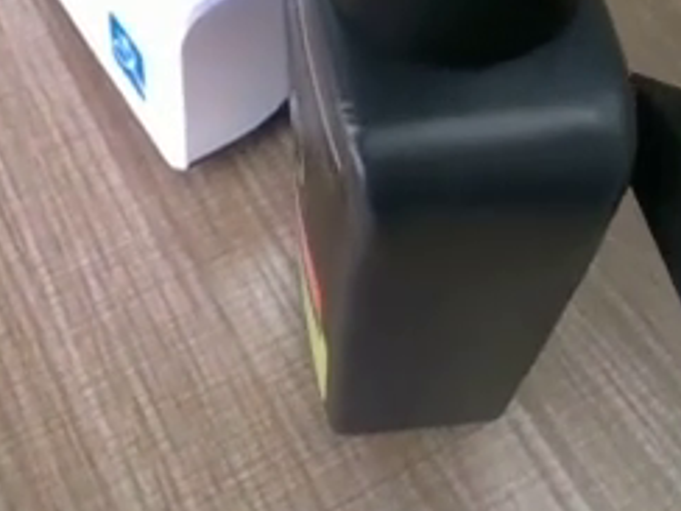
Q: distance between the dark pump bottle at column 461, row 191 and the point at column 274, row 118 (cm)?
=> 11.9
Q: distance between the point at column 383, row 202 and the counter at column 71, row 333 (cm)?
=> 10.7
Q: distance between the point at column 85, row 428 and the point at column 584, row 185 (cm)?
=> 11.6
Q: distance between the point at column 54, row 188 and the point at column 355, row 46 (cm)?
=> 11.8
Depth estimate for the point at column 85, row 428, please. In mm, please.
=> 182
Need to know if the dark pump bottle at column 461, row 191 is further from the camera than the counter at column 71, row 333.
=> no
